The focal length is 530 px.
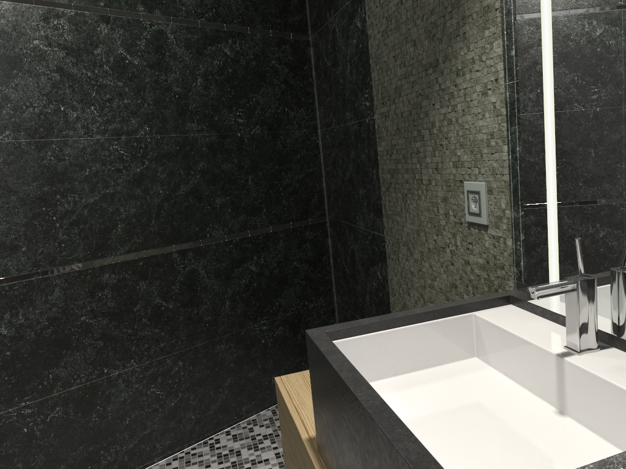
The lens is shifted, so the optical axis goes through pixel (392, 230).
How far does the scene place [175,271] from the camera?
2.72 m

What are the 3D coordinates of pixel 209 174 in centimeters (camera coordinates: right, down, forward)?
(-97, -30, 284)

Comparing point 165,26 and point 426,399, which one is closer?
point 426,399

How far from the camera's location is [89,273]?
2.42 meters

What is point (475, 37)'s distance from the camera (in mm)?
1564

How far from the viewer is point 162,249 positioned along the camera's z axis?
2664 mm

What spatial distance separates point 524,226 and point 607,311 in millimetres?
385

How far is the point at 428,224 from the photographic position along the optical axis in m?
2.03

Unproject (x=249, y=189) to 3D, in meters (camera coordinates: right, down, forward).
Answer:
(-0.81, -0.24, 3.02)

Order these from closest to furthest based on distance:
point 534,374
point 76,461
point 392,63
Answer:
point 534,374
point 392,63
point 76,461

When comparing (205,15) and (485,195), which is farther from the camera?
(205,15)

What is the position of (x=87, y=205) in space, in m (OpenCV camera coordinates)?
(-1.37, -0.11, 2.40)

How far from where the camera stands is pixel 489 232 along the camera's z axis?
163 cm

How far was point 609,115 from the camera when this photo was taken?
1.07 meters

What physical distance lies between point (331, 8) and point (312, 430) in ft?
7.24

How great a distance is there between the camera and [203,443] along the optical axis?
9.37 feet

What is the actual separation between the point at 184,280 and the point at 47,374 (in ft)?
2.33

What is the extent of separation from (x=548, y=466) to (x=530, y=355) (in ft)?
0.97

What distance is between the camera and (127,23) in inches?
98.1

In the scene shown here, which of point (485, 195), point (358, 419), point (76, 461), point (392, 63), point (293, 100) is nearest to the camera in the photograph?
point (358, 419)

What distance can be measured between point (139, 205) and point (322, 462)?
1777 millimetres

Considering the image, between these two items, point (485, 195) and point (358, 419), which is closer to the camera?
point (358, 419)

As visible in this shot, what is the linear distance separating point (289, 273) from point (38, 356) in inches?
52.9
